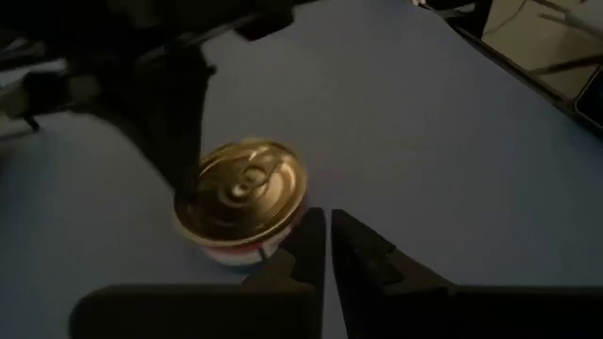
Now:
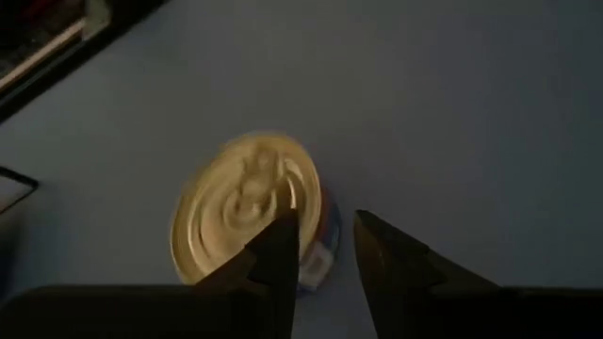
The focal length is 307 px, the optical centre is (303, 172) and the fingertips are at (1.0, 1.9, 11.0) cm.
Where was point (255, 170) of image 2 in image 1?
[257, 164]
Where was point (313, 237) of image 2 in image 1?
[283, 223]
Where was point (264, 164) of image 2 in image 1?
[267, 161]
